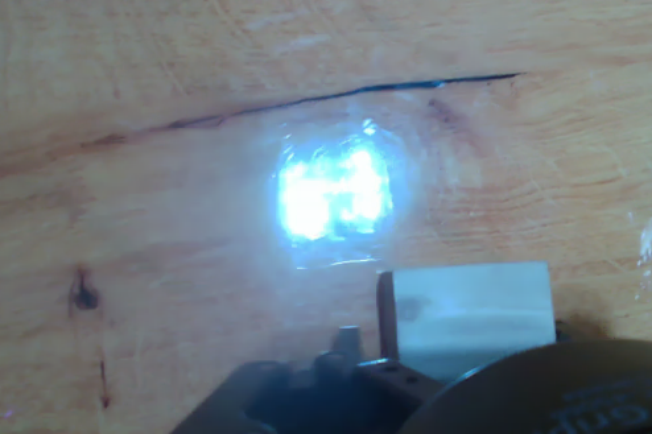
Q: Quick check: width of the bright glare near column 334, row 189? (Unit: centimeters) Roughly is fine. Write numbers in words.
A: Four centimetres
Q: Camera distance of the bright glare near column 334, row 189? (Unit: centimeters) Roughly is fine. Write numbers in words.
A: Twenty-four centimetres
